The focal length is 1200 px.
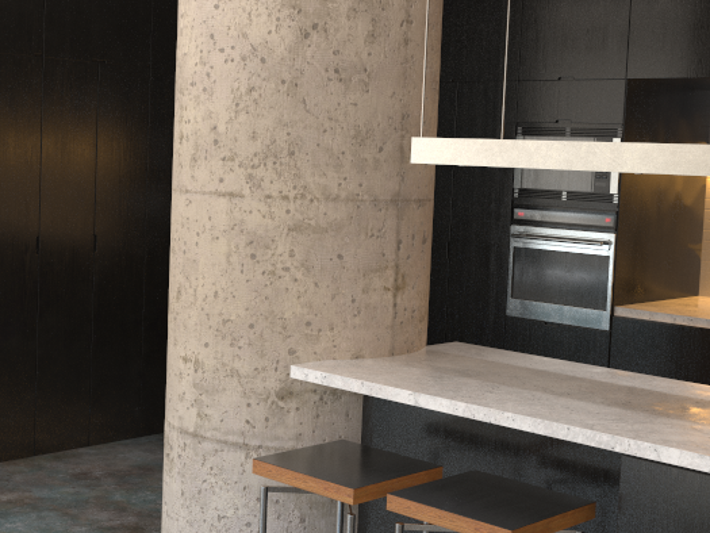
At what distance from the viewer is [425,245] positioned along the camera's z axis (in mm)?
4807

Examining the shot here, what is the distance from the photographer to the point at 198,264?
4616 millimetres

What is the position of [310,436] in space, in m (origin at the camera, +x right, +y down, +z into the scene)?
(-0.17, 0.64, 4.53)

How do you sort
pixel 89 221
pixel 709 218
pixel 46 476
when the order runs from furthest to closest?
pixel 709 218 > pixel 89 221 > pixel 46 476

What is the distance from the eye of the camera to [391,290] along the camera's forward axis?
4.62m

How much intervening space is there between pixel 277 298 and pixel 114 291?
2.56 m

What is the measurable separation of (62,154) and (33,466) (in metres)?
1.68

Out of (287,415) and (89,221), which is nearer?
(287,415)

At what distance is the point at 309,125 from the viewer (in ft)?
14.5

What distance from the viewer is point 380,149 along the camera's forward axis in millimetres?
4525

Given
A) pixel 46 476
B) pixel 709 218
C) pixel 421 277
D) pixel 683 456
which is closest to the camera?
pixel 683 456

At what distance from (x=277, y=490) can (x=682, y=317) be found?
309cm

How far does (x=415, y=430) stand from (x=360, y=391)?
387mm

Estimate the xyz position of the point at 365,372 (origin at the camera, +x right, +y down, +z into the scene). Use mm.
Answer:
(36, 378, 4295)

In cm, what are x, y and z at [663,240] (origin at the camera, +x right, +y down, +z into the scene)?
(174, -15, 697)

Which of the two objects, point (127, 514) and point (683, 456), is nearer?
point (683, 456)

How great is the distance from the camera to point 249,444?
455cm

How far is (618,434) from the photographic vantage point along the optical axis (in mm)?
3525

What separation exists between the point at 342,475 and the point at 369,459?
0.79 ft

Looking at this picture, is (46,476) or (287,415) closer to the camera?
(287,415)

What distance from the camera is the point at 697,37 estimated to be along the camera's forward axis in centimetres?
622

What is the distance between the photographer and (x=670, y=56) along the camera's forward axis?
20.7 ft

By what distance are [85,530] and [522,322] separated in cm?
287
